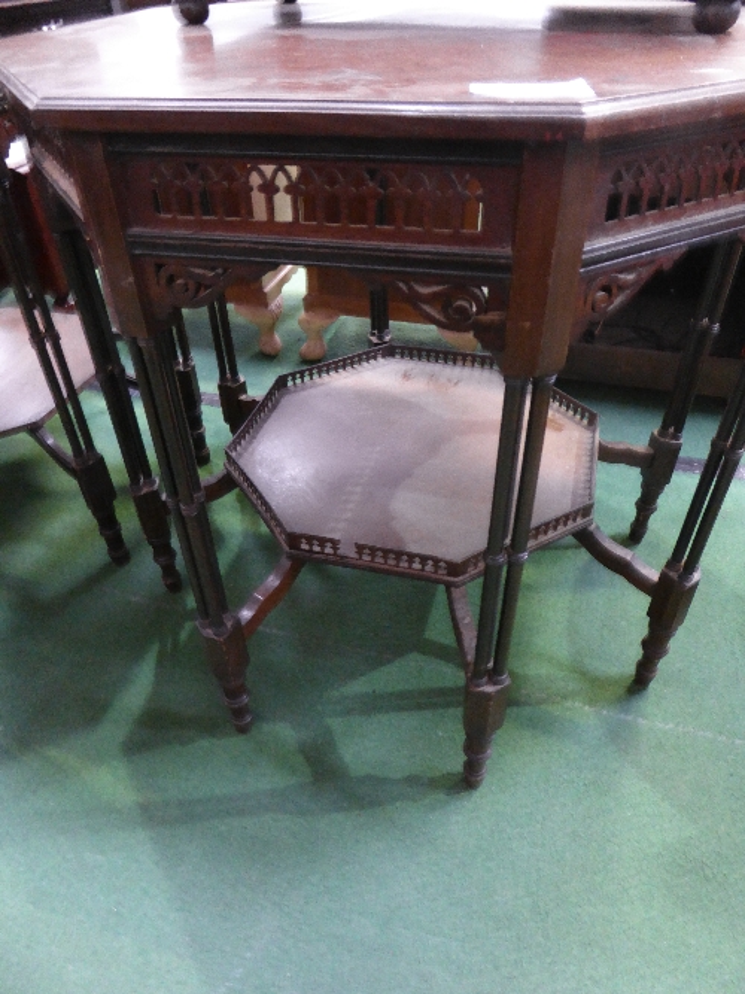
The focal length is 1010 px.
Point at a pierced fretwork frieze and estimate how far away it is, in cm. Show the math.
Position in the image: (325, 198)
Endpoints: (122, 184), (513, 207)
Apparent size = √((513 - 122)² + (207 - 184)²) = 392 px
Physical size ≈ 31.3 cm
Depth = focal length × physical size / apparent size = 1010 × 31.3 / 392 = 80.6 cm
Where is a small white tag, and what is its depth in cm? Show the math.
Position in the image: (535, 91)
Endpoints: (468, 90), (593, 90)
Apparent size = 593 - 468 = 125 px
Physical size ≈ 9.1 cm
Depth = focal length × physical size / apparent size = 1010 × 9.1 / 125 = 73.5 cm
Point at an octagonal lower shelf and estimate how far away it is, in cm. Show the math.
Position in the image: (403, 462)
Endpoints: (227, 453), (593, 468)
Apparent size = √((593 - 227)² + (468 - 453)²) = 366 px
Physical size ≈ 48.0 cm
Depth = focal length × physical size / apparent size = 1010 × 48.0 / 366 = 132.5 cm
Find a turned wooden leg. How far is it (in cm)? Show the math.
Position in the image: (484, 666)
Endpoints: (473, 786), (514, 377)
Apparent size = √((514 - 473)² + (786 - 377)²) = 411 px
Physical size ≈ 42.8 cm
Depth = focal length × physical size / apparent size = 1010 × 42.8 / 411 = 105.2 cm
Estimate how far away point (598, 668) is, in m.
1.291
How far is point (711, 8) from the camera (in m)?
0.933
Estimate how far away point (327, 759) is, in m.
1.199
